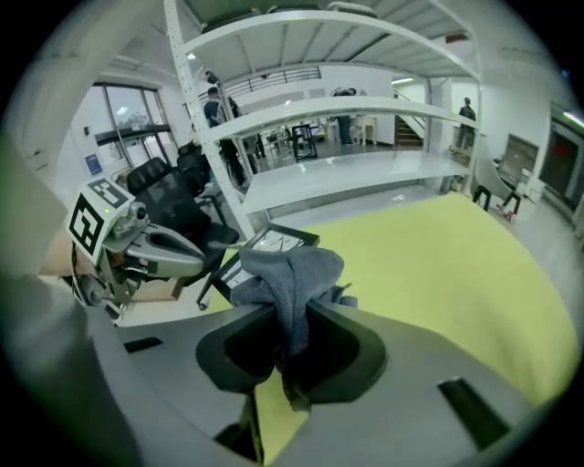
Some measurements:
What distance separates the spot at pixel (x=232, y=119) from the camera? approximately 0.795 m
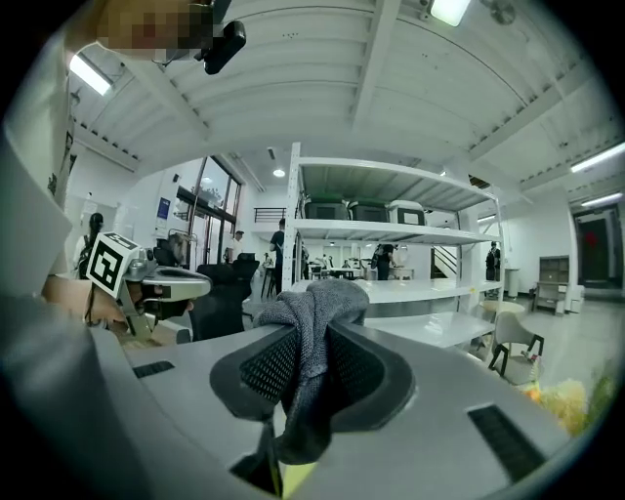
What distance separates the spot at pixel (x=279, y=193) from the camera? approximately 6.406 m
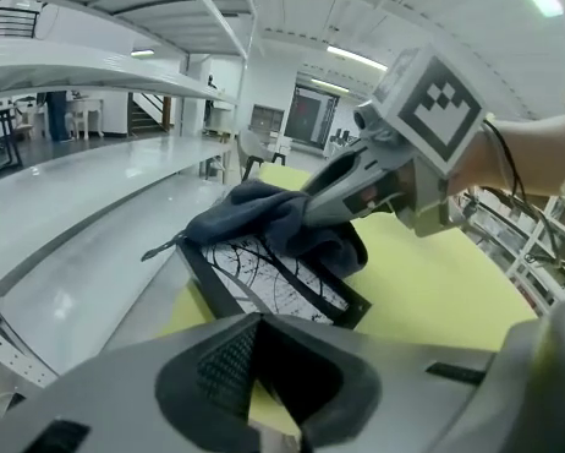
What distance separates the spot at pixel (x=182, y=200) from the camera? approximately 1.412 m
